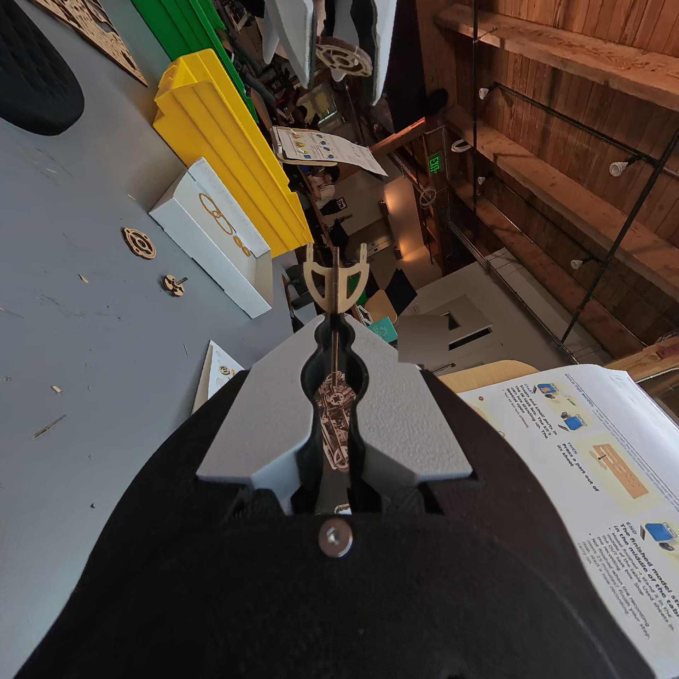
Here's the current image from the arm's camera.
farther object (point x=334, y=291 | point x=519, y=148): point x=519, y=148
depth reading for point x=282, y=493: 7.1 cm
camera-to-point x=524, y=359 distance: 435.5 cm
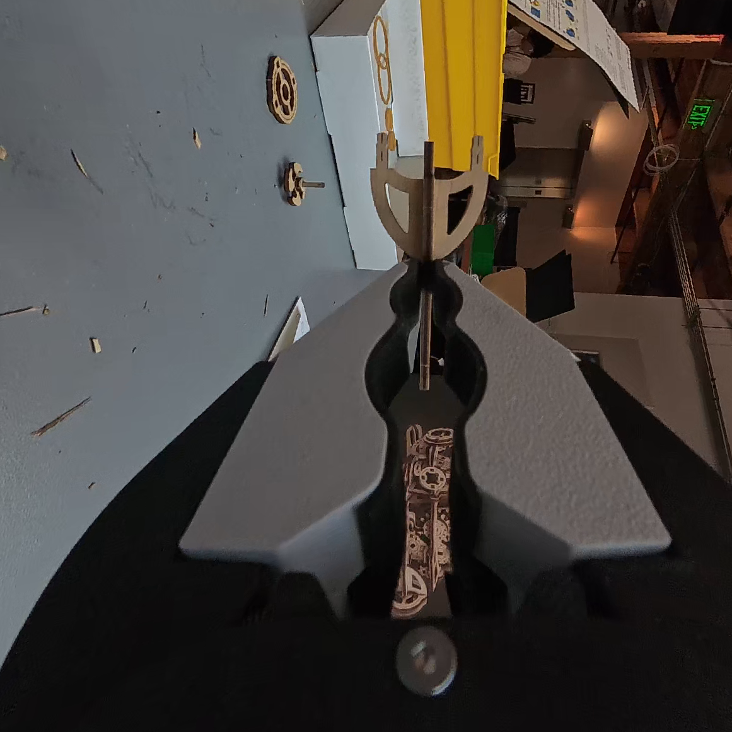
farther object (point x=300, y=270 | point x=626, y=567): point x=300, y=270
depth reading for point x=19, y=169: 12.4 cm
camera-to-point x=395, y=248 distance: 37.2 cm
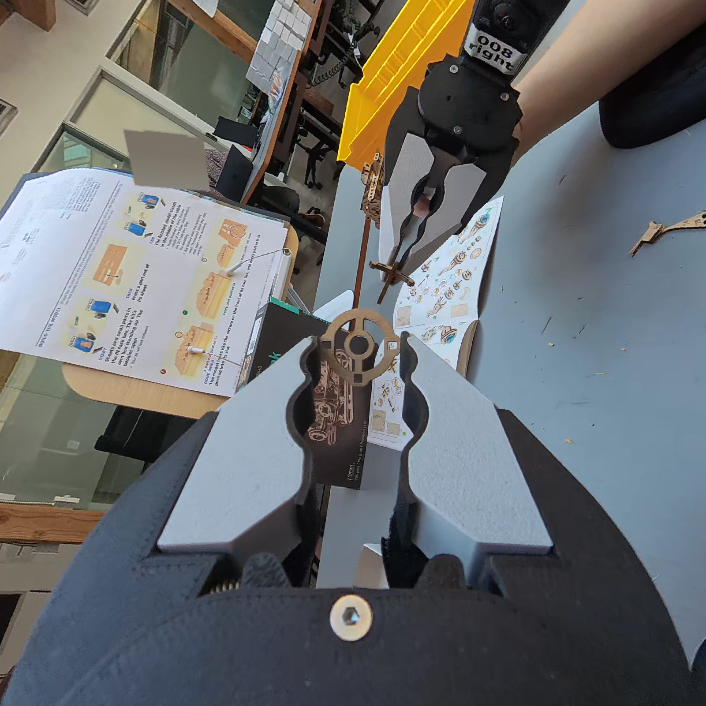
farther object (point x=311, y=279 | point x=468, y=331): point x=311, y=279
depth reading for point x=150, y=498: 7.1 cm
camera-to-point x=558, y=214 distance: 33.9 cm
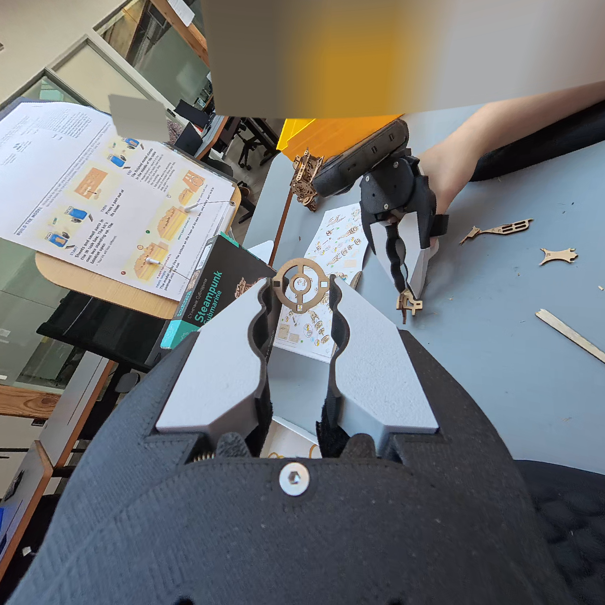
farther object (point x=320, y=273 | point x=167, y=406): point x=320, y=273
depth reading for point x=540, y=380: 21.8 cm
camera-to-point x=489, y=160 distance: 32.8 cm
